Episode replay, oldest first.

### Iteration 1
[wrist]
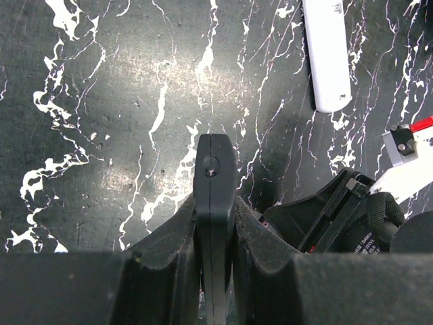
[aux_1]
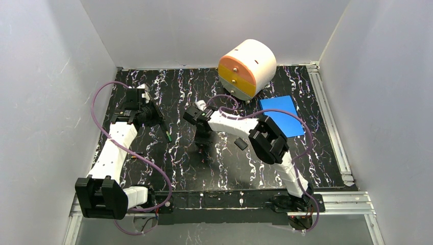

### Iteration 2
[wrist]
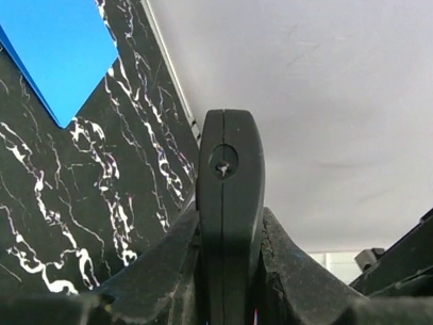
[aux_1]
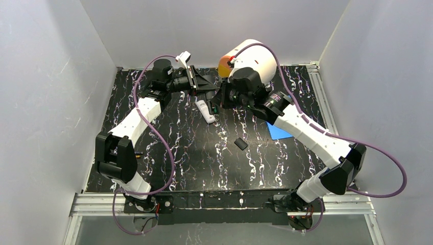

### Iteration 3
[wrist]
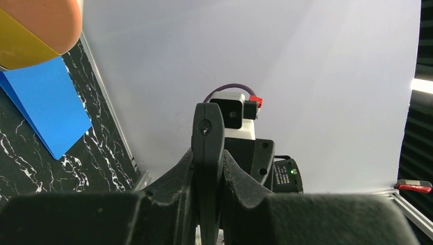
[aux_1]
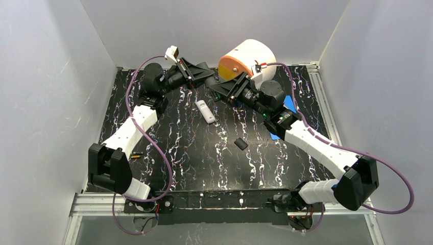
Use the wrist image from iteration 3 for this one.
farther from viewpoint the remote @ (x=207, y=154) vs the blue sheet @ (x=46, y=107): the blue sheet
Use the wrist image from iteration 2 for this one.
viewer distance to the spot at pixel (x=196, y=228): 11 cm
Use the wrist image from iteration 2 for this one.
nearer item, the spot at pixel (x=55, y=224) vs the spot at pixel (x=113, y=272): the spot at pixel (x=55, y=224)
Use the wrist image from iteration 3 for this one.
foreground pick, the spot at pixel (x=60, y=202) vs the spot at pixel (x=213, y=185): the spot at pixel (x=60, y=202)
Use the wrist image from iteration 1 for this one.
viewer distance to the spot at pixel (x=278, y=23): 31 cm
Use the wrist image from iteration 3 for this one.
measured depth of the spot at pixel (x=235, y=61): 70 cm
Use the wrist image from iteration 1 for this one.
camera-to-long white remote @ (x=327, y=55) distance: 32 cm
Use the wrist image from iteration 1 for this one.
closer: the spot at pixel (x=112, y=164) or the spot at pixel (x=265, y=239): the spot at pixel (x=265, y=239)
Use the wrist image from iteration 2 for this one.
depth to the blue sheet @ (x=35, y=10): 47 cm
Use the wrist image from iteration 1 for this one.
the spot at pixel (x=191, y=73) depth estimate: 28 cm
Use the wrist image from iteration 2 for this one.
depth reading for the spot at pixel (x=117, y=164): 59 cm
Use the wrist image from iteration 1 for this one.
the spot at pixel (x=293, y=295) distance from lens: 3 cm
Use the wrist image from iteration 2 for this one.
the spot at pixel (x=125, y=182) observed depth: 60 cm
